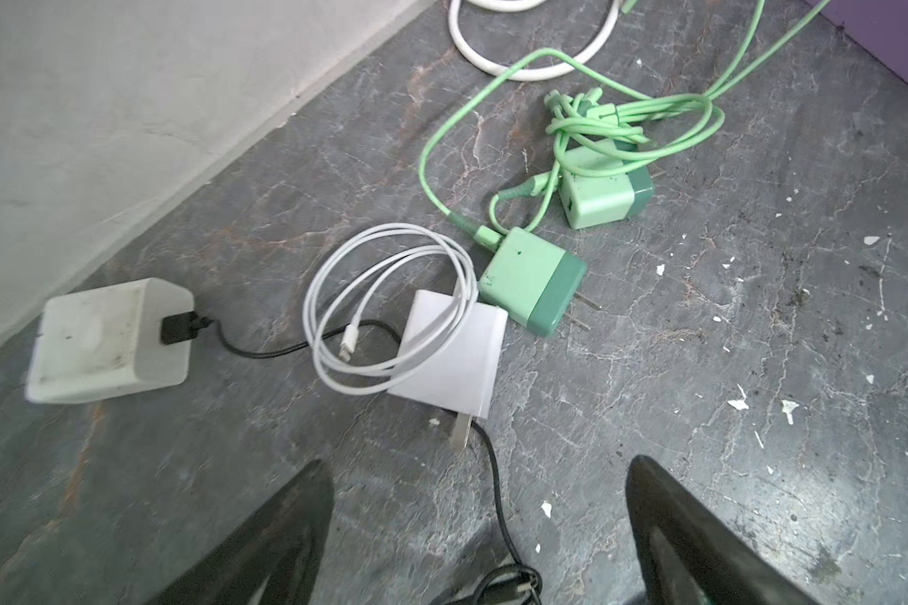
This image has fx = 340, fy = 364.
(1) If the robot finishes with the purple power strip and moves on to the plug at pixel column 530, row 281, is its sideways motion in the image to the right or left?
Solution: left
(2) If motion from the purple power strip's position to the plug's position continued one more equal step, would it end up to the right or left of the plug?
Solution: left
